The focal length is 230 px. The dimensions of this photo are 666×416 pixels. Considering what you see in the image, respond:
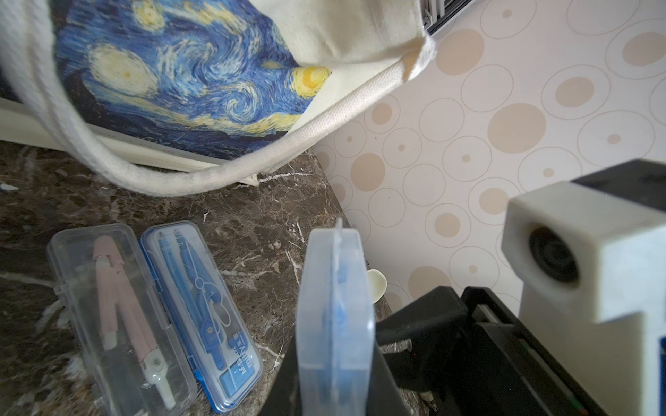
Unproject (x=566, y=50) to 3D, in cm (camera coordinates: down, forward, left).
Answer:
(-30.4, 48.1, -49.0)

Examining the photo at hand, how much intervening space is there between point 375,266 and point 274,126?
521 mm

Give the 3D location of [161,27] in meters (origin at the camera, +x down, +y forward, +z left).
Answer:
(-0.087, 0.120, 0.087)

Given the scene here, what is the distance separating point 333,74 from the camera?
0.233 meters

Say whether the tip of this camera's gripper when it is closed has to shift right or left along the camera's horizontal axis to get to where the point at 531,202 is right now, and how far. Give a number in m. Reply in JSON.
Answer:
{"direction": "right", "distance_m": 0.066}

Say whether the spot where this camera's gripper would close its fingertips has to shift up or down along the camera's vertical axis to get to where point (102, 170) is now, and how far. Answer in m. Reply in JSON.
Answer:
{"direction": "up", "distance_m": 0.066}

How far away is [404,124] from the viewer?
0.635 m

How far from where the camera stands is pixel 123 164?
4.48 inches

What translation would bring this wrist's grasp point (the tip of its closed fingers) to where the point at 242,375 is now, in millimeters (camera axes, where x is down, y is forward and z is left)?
(87, 108, 77)

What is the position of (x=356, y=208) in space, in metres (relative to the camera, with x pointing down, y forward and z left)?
(0.004, 0.696, -0.077)

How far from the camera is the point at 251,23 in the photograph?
0.142 m

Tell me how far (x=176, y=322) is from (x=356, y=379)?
188 millimetres

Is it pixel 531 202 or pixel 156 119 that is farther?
pixel 156 119

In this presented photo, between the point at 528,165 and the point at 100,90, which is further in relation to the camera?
the point at 528,165

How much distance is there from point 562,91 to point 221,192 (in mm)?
684

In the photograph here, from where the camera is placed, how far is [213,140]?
216 mm

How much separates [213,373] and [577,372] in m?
0.222

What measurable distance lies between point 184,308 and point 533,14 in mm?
801

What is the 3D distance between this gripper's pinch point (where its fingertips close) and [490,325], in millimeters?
83

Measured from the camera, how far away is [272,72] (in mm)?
196

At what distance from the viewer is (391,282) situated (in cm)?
64.5

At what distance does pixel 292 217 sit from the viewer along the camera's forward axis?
41.6 cm

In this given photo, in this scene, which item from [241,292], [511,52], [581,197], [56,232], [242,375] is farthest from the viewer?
[511,52]

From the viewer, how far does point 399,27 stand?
14.1cm

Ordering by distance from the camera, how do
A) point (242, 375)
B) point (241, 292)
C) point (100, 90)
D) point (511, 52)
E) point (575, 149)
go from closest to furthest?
point (100, 90)
point (242, 375)
point (241, 292)
point (575, 149)
point (511, 52)

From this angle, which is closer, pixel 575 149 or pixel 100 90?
pixel 100 90

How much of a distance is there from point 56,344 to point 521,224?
0.815 feet
